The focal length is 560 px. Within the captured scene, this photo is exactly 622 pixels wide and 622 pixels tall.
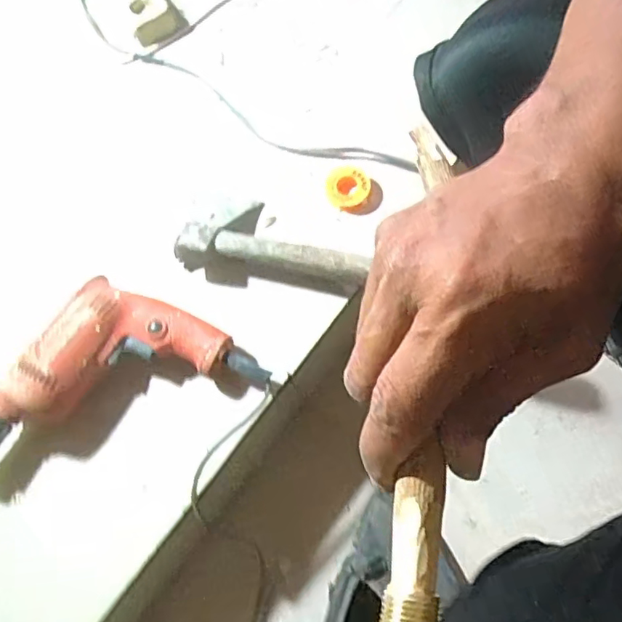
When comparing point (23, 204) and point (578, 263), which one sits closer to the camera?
point (578, 263)

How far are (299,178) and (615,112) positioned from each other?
0.47 metres

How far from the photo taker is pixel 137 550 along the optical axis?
1.807 feet

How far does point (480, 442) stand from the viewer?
0.21 m

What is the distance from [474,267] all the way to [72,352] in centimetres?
46.0

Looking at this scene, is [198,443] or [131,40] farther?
[131,40]

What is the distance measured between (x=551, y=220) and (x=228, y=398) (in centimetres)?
44.4

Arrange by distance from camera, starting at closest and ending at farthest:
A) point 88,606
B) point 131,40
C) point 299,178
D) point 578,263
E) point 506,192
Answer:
point 578,263 → point 506,192 → point 88,606 → point 299,178 → point 131,40

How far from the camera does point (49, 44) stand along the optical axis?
0.74 metres

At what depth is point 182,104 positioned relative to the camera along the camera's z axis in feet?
2.37

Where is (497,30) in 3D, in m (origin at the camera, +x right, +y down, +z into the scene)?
(0.142, -0.213, 0.408)

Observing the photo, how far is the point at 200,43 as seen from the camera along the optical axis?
29.12 inches

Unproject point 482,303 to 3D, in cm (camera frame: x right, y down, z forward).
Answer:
(5.3, -0.2, 16.9)

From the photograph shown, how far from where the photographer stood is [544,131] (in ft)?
0.71

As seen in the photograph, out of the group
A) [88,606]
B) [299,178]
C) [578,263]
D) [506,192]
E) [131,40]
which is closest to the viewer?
[578,263]

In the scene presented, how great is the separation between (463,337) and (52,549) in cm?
52.7

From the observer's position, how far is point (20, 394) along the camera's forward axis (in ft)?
1.74

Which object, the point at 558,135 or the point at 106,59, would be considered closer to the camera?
the point at 558,135

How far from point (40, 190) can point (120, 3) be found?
264 mm

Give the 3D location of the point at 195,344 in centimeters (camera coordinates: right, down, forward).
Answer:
(-11.2, 3.2, 55.5)

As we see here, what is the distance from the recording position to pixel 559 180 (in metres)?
0.19

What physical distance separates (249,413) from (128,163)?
39.1cm

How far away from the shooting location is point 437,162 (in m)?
0.29
